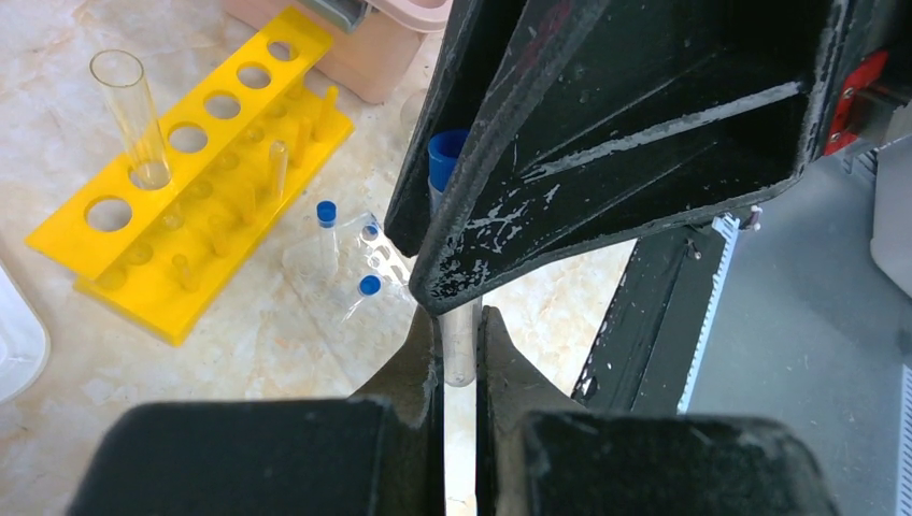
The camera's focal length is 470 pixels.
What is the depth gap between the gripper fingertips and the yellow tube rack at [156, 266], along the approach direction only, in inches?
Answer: 4.8 inches
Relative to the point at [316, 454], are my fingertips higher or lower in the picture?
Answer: Higher
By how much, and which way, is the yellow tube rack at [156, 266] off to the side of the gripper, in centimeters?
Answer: Left 21.7 centimeters
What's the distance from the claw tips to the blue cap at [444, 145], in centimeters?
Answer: 7.1 centimeters
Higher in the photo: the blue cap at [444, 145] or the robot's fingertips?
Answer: The blue cap at [444, 145]
